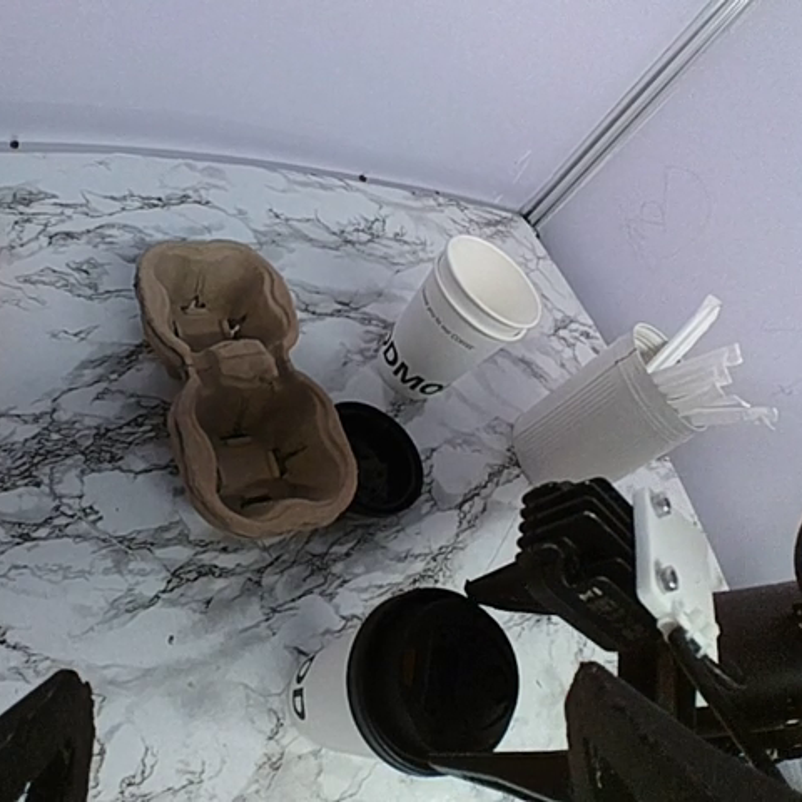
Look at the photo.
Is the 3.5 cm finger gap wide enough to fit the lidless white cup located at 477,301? Nope.
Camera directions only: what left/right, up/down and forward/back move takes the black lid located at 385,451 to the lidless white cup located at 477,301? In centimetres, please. Right 5.7 cm; up 10.5 cm; back 5.6 cm.
